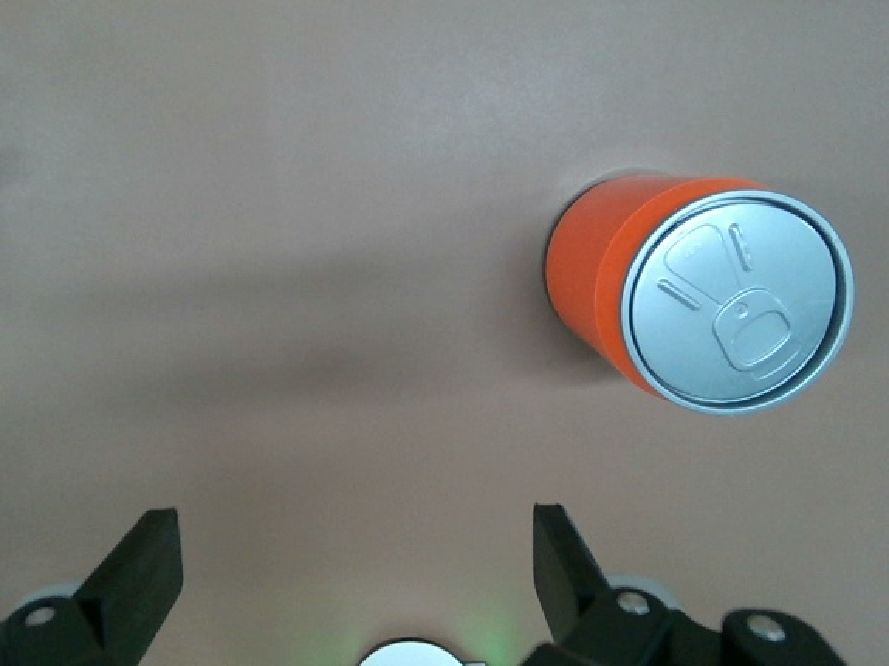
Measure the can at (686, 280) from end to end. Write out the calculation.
Actual size ≈ 24.6 cm
Opposite edges: (557, 225), (839, 345)
Size in pixels = sqrt((839 - 557)^2 + (345 - 225)^2) = 306 px
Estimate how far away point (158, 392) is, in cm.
65.8
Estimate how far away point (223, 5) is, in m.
0.574
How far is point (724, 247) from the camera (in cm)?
41.7
